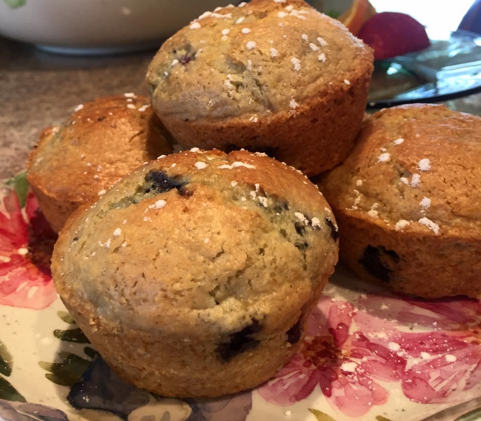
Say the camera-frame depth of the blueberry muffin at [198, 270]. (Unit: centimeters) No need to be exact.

18 centimeters

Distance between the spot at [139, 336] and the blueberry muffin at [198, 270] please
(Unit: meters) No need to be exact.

0.02 meters

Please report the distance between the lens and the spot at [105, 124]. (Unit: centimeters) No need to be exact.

24 centimeters

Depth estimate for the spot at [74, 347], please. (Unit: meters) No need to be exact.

0.21 meters

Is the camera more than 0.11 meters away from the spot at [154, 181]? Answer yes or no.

yes

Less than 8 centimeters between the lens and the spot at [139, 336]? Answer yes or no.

no

